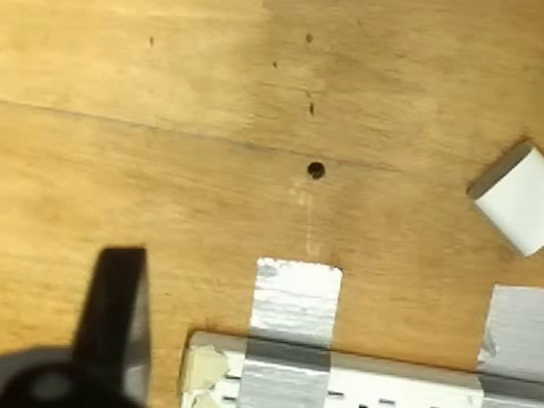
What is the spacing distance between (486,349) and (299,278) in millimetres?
113

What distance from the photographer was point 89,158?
53.9 cm

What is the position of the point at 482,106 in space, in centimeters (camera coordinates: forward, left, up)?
(52.1, -11.2, 5.1)

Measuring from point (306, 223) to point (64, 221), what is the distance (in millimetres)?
137

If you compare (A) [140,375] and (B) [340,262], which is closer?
(A) [140,375]

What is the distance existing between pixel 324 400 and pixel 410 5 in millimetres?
217

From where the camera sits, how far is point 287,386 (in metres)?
0.531

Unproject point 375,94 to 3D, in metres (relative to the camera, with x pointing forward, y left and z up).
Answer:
(0.523, -0.055, 0.058)

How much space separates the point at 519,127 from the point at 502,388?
14.4cm

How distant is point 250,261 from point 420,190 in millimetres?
102

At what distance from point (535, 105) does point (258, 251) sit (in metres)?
0.169

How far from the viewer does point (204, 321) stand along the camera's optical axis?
0.556 m

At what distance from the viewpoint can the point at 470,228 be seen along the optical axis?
0.536m

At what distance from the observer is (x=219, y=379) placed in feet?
1.746

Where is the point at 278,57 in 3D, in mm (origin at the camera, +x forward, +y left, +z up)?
(521, -3, 78)

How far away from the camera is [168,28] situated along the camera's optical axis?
0.522 m

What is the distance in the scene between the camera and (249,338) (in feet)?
1.816

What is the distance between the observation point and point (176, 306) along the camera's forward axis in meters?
0.555

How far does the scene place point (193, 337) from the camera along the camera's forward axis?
21.50 inches
